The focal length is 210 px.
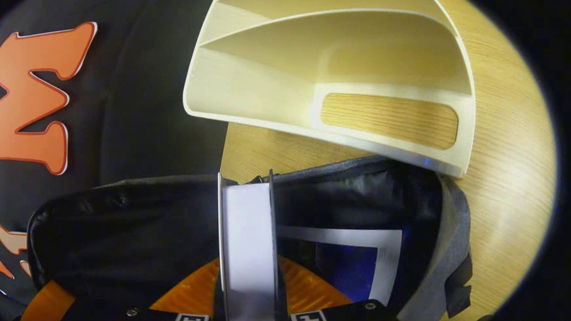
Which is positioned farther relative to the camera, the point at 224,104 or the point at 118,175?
the point at 118,175

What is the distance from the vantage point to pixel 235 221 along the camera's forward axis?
0.120 meters

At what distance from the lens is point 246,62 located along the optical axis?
225mm

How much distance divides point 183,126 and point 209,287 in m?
0.440

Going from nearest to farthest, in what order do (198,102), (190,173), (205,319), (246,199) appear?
(205,319), (246,199), (198,102), (190,173)

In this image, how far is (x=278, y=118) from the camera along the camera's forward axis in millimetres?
263

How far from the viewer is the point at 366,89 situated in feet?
0.772

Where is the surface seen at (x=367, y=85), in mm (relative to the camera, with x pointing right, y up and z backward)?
(107, 107, -234)

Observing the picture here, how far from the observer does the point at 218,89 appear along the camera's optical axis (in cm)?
20.9

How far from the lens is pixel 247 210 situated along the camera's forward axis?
0.405 feet

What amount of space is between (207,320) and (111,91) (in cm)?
46.1

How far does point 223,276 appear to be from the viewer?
100 mm

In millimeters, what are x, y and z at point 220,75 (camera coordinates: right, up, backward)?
(-67, 110, -208)

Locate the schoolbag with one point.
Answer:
(136,234)

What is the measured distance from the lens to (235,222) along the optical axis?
0.120 m

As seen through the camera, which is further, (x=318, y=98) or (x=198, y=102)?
(x=318, y=98)

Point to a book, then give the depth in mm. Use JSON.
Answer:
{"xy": [249, 241], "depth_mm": 113}

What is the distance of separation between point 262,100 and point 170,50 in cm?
32.4

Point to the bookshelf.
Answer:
(332, 45)

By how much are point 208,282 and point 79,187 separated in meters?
0.413
